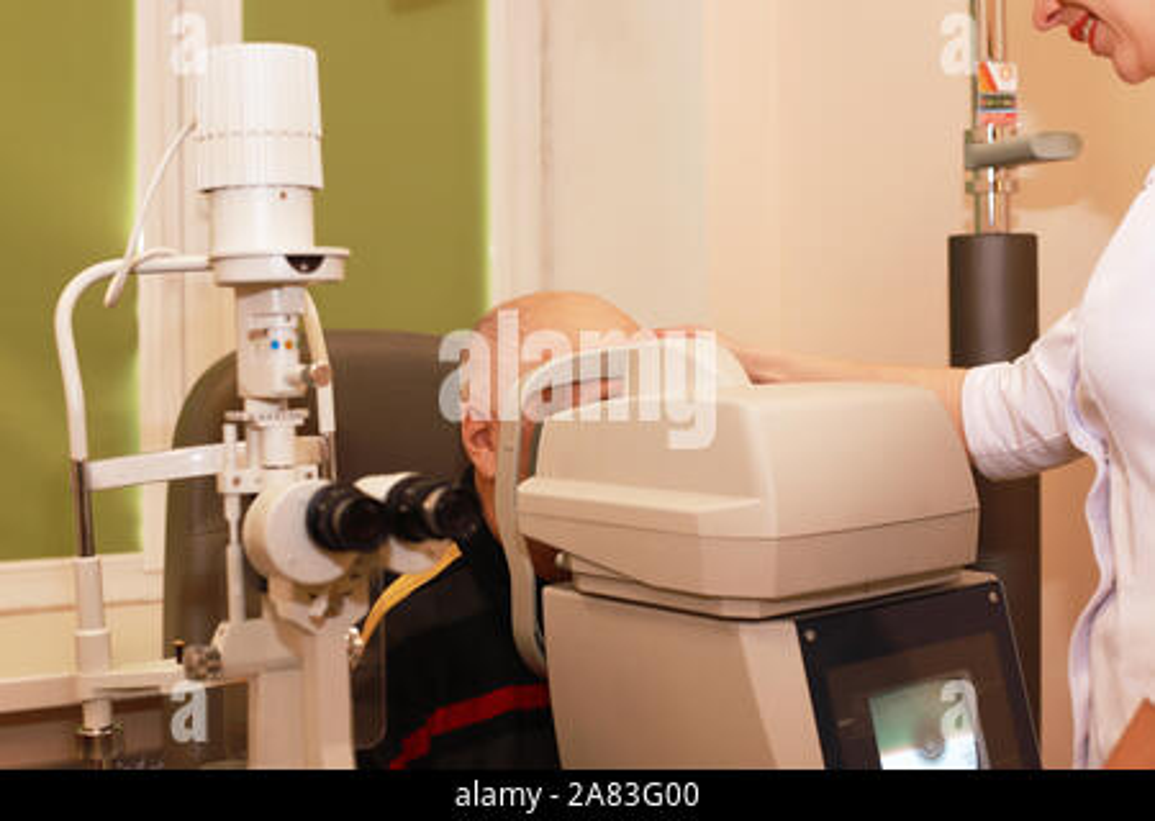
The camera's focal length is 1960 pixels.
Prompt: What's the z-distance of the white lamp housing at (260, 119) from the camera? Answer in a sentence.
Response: Its depth is about 4.6 feet.

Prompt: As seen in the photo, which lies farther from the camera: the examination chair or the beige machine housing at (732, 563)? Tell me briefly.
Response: The examination chair.

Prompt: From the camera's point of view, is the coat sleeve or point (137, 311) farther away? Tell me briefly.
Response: point (137, 311)

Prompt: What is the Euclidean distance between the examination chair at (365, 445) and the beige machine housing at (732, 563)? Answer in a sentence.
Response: It comes to 2.3 feet.

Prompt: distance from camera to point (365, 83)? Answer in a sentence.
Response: That's 8.9 feet.

